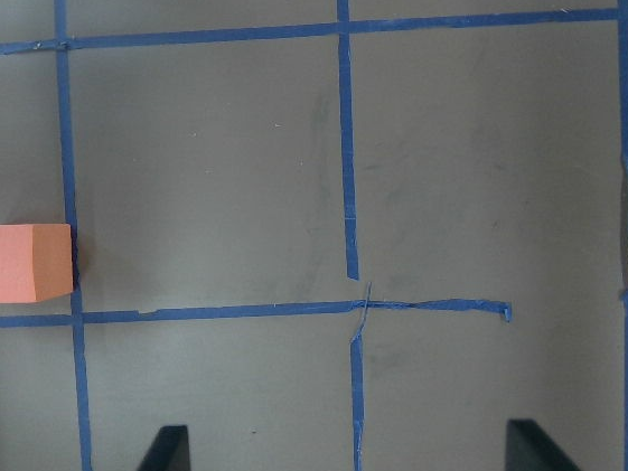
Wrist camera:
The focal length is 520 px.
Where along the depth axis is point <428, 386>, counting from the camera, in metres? 0.45
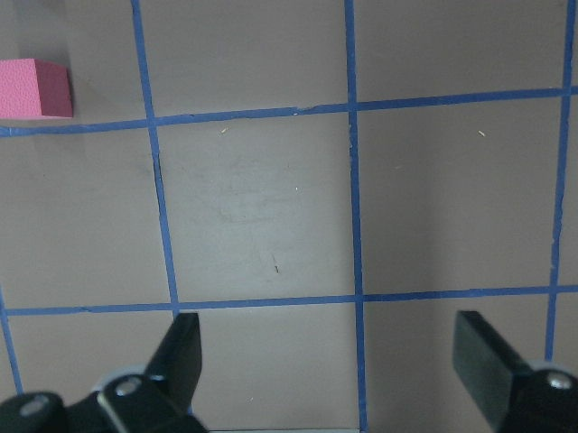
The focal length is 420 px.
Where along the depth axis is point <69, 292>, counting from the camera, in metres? 0.56
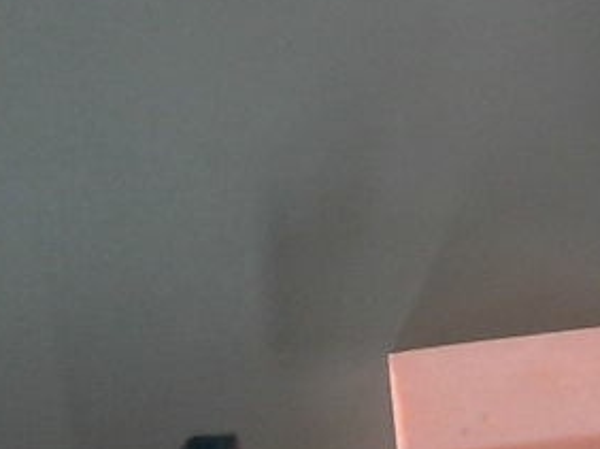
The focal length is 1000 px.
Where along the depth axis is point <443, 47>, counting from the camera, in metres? 0.19
